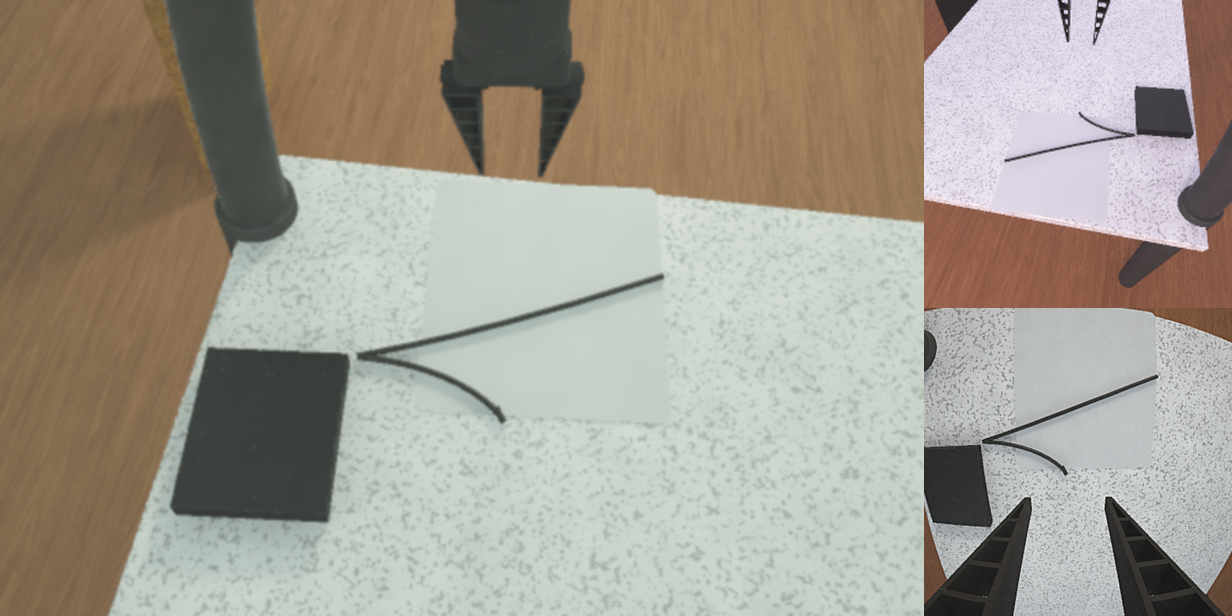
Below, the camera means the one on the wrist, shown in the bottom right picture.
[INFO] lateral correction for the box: left by 21.3cm
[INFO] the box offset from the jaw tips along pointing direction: 22.7cm
